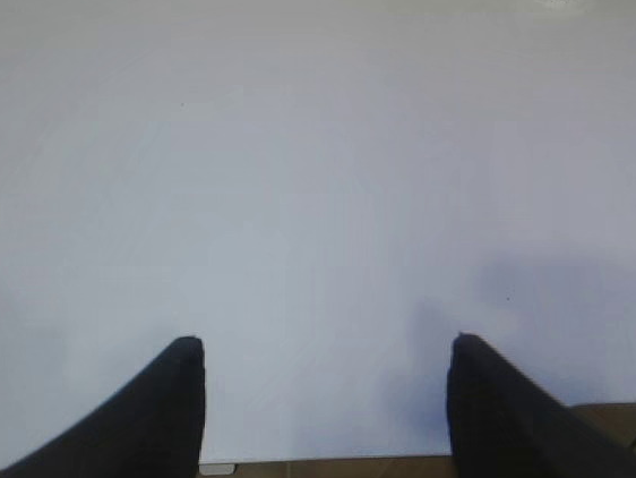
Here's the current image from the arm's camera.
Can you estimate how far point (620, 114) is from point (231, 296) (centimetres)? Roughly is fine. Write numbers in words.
thirty centimetres
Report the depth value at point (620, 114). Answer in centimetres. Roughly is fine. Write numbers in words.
forty centimetres
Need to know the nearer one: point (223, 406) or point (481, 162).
point (223, 406)
